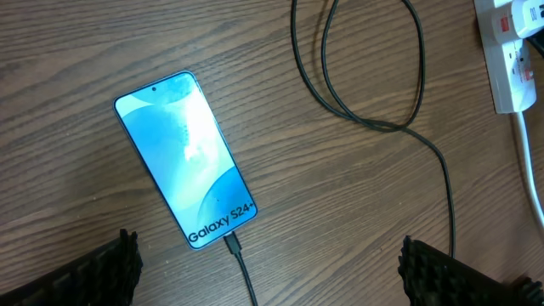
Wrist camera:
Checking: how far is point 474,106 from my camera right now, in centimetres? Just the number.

40.2

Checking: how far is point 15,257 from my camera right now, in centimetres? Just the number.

22.3

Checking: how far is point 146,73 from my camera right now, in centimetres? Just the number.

25.0

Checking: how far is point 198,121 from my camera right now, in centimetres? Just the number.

25.9

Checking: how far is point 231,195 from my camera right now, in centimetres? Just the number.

27.3

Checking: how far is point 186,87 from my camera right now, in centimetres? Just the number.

25.4

